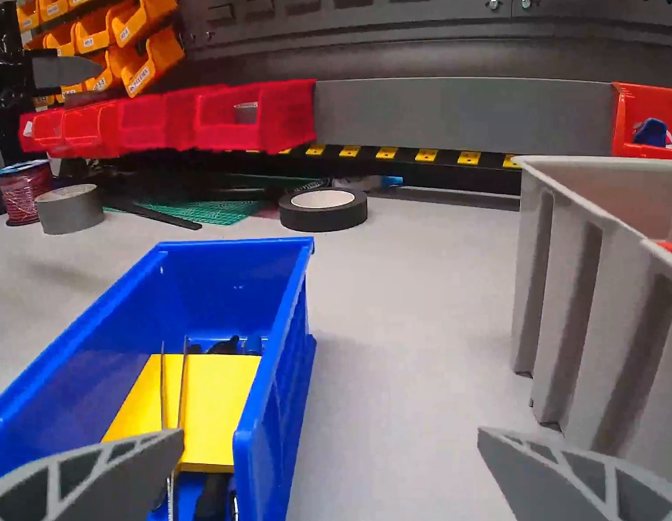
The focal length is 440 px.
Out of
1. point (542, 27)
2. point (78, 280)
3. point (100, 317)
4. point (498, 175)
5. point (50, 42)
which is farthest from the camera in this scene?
point (50, 42)

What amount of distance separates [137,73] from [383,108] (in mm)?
390

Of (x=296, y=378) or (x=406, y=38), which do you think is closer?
(x=296, y=378)

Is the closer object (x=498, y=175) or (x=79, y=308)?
(x=79, y=308)

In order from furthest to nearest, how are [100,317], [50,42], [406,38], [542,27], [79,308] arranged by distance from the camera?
[50,42] → [406,38] → [542,27] → [79,308] → [100,317]

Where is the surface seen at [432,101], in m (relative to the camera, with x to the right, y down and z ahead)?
(0.114, -0.190, 0.521)

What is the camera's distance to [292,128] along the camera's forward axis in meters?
0.559

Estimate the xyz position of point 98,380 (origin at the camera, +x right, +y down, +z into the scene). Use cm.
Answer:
(-11.4, 5.6, 19.3)

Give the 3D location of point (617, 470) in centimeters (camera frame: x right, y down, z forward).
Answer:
(5.1, 3.7, 6.9)

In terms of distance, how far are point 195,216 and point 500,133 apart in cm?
40.4

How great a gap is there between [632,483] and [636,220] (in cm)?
21.4

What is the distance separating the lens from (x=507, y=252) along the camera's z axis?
1.419 ft

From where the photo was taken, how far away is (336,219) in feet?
1.676

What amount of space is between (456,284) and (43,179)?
2.174 feet

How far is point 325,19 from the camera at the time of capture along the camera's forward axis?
1.888 feet

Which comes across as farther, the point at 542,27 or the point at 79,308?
the point at 542,27

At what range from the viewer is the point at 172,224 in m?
0.576

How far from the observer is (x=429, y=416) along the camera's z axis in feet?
0.750

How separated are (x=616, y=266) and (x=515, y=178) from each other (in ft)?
1.672

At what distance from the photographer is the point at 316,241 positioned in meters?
0.490

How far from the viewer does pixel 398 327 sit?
315mm

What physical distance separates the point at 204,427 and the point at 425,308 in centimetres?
20.0

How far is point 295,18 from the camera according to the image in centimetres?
59.4
